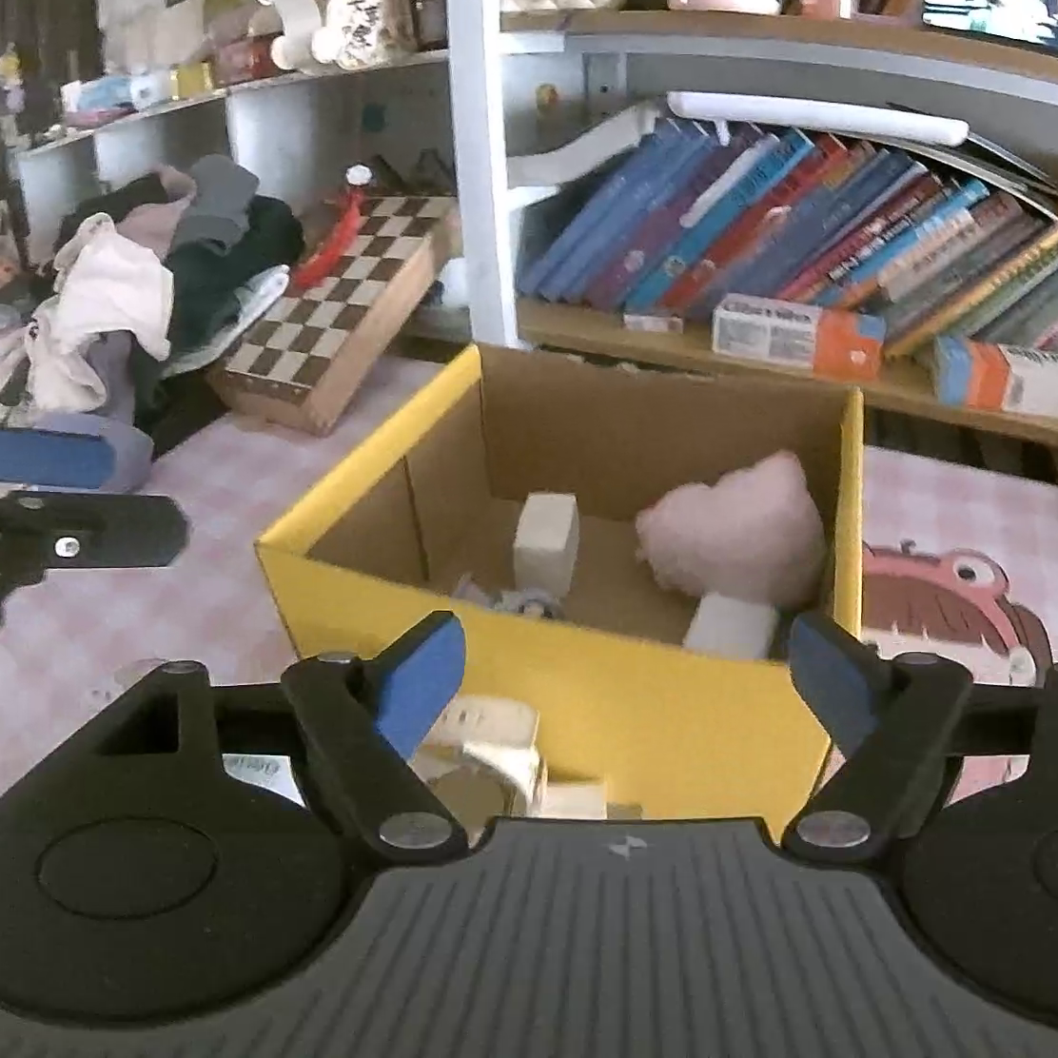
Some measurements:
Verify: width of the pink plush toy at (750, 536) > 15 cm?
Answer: no
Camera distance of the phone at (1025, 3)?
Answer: The camera is 37.3 cm from the phone at (1025, 3).
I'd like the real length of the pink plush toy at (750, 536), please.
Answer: About 9.7 cm, I think.
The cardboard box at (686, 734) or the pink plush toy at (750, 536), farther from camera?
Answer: the pink plush toy
